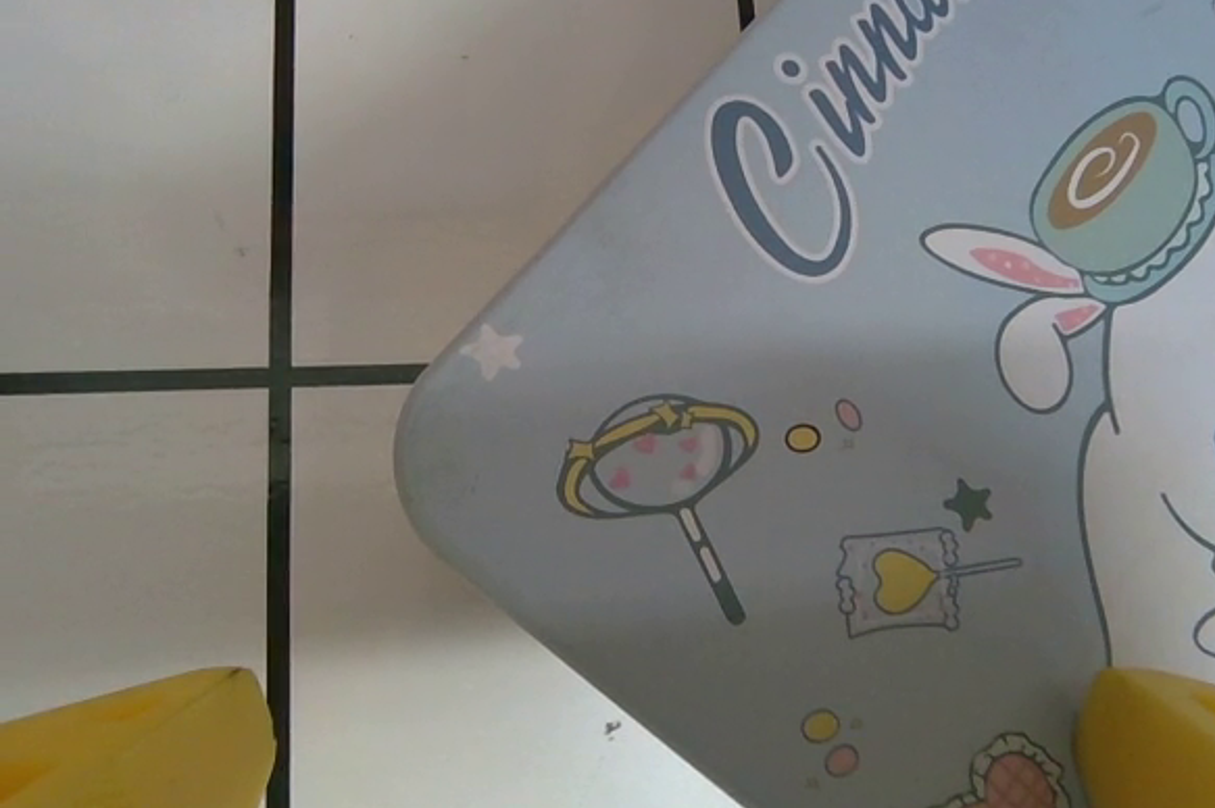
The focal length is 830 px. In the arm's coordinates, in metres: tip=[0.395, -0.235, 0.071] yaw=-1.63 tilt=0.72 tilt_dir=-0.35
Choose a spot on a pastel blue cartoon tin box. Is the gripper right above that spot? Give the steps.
Pastel blue cartoon tin box: pixel (905, 405)
Where the gripper would land: (675, 708)
Error right in the image ≈ 0.024 m
Error up in the image ≈ 0.033 m
Image right, in the arm's axes = (cos(yaw), sin(yaw)) = (cos(-1.63), sin(-1.63)) = (-0.059, -0.998)
Image up, in the arm's axes = (-sin(yaw), cos(yaw)) = (0.998, -0.059)
Move = error right * image right + error up * image up = 0.024 * (-0.059, -0.998) + 0.033 * (0.998, -0.059) = (0.032, -0.026) m
New position = tip + move = (0.395, -0.235) + (0.032, -0.026) = (0.427, -0.261) m
Length of the move = sqrt(0.032^2 + (-0.026)^2) = 0.041 m
Lined up (within 0.02 m)? 0.041 >= 0.02, so no
